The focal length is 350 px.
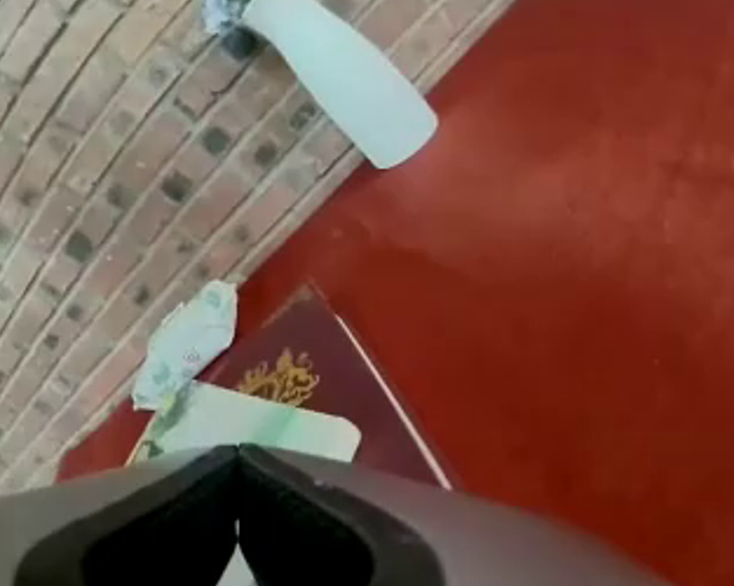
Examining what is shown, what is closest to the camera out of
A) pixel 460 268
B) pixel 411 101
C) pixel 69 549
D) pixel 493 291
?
pixel 69 549

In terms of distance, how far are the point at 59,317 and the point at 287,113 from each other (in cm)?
48.6

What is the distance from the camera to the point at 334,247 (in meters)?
0.39

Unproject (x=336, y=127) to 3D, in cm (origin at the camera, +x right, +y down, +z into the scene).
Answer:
(-3.2, -22.6, 46.5)

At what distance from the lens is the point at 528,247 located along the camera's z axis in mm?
222

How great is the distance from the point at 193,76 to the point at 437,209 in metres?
0.35

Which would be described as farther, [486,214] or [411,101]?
[411,101]

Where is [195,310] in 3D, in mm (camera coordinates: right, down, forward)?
(-204, 23, 395)

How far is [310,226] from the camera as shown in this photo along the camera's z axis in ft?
1.56

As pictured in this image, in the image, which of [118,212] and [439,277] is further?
[118,212]

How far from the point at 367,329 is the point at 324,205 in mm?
269

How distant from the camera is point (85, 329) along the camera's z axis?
453 millimetres

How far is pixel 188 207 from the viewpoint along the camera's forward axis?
43.8 cm

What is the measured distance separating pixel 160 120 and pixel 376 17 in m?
0.33

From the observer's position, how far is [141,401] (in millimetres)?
397

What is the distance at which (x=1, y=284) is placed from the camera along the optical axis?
366 mm

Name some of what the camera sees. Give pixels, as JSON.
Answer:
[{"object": "green book", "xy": [249, 420]}, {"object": "red book", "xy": [310, 371]}]

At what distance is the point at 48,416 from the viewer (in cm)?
49.5
